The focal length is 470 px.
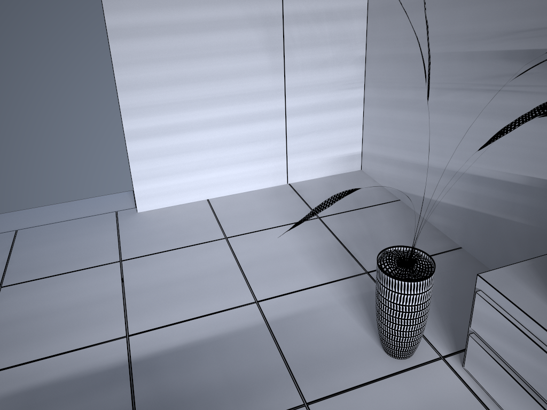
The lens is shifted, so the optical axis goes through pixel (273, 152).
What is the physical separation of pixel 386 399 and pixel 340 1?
2.31m

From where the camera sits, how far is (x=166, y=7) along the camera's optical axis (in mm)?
2724

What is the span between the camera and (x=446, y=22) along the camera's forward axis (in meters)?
2.45

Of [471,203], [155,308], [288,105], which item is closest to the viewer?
[155,308]

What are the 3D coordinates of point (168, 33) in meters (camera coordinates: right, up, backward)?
(-0.62, 0.70, -2.78)

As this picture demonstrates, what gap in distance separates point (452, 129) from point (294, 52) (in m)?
1.13

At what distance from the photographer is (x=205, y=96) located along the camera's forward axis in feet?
9.81

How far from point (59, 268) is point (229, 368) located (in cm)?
122

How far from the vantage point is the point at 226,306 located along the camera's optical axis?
2.25 meters

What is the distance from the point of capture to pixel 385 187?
3301 mm

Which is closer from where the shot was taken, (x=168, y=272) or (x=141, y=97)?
(x=168, y=272)

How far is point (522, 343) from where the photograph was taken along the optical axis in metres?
1.51

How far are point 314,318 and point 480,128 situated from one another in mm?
1227

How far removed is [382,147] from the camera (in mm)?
3257

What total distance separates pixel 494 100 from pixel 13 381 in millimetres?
2410

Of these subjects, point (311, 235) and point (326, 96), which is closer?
point (311, 235)

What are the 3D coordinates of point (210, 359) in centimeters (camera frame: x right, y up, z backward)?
(-26, -86, -195)

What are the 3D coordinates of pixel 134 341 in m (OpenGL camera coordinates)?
(-0.61, -0.83, -2.06)

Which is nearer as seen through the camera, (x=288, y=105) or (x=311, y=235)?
(x=311, y=235)

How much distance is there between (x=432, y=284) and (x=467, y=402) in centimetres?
44

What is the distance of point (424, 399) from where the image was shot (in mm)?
1746

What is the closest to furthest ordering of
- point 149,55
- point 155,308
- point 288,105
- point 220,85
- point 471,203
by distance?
point 155,308 → point 471,203 → point 149,55 → point 220,85 → point 288,105

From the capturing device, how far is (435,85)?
262 cm
